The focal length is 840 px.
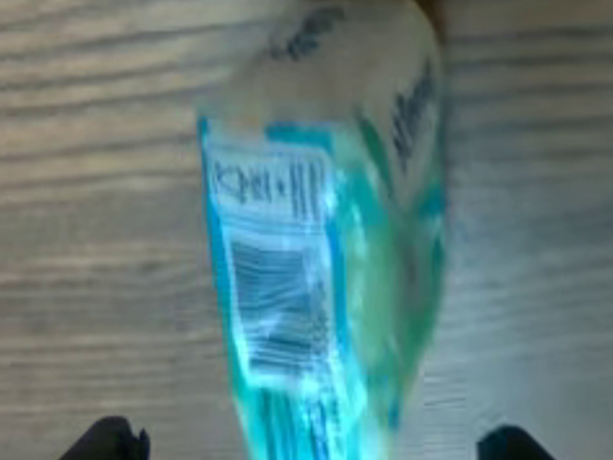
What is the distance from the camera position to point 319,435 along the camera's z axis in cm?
13.5

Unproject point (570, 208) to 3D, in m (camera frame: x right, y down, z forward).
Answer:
(0.053, -0.005, 0.166)

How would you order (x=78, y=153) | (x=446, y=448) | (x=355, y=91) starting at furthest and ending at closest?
(x=446, y=448)
(x=78, y=153)
(x=355, y=91)

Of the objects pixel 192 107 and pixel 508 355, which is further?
pixel 508 355

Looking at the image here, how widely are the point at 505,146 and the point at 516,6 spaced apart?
0.028 metres

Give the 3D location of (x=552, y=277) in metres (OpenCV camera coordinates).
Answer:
(0.051, 0.010, 0.175)

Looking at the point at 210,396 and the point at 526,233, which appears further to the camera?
the point at 210,396

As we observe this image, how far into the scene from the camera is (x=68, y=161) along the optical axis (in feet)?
0.582

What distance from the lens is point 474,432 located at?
0.202 m

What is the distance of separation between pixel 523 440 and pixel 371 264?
36 mm

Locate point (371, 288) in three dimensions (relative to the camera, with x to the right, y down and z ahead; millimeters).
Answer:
(9, 8, 119)

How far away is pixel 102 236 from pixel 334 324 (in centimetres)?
8.3

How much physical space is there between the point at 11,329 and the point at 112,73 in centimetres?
7.6

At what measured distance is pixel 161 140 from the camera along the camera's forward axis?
0.172 m

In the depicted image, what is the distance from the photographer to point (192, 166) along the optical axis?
17.4 centimetres

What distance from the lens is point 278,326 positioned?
12.4 centimetres

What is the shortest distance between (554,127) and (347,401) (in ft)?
0.219

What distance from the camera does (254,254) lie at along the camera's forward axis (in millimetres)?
117

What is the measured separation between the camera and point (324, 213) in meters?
0.110

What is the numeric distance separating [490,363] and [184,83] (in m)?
0.091

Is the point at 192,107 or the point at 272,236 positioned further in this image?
the point at 192,107

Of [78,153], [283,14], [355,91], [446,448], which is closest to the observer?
[355,91]

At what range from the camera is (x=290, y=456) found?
0.458 ft
